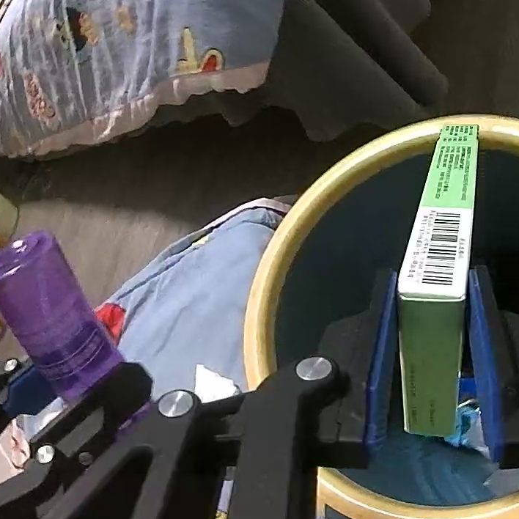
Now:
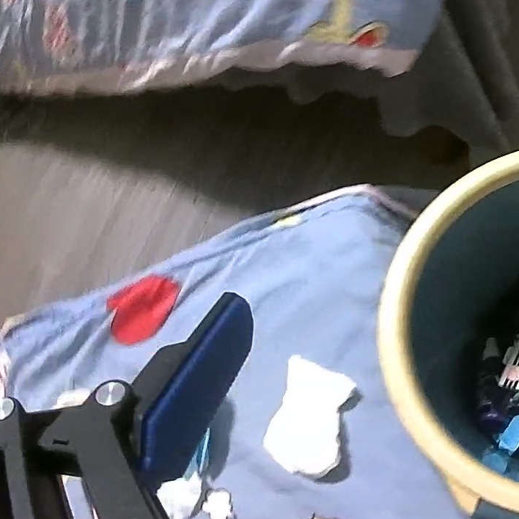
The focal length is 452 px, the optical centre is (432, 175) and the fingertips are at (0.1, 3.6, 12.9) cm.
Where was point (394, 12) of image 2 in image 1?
[223, 35]
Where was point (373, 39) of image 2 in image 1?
[215, 64]
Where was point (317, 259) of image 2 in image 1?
[217, 274]
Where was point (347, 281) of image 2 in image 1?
[234, 292]
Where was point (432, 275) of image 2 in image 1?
[305, 278]
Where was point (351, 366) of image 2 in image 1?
[238, 371]
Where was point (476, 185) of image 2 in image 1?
[334, 182]
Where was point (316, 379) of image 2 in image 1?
[214, 385]
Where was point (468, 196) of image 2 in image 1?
[327, 194]
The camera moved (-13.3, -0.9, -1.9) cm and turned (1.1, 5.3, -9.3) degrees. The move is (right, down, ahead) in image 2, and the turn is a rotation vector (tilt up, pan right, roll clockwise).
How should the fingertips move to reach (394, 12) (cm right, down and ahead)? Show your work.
In image 1: (223, 35)
Lens distortion: too large to triangulate
Depth ≈ 30.1 cm
Right of the camera ≈ -2.7 cm
Down from the camera ≈ -11.4 cm
Offset = (right, down, depth) − fingertips = (-2.7, -11.4, 30.1) − (0.1, 3.6, 12.9) = (-2.8, -15.0, 17.2) cm
If I closed now, would that point be between the fingertips? no
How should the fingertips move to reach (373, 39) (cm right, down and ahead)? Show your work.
In image 1: (215, 64)
Lens distortion: too large to triangulate
Depth ≈ 30.7 cm
Right of the camera ≈ -4.1 cm
Down from the camera ≈ -9.6 cm
Offset = (right, down, depth) − fingertips = (-4.1, -9.6, 30.7) − (0.1, 3.6, 12.9) = (-4.2, -13.2, 17.8) cm
If I closed now, would that point be between the fingertips? no
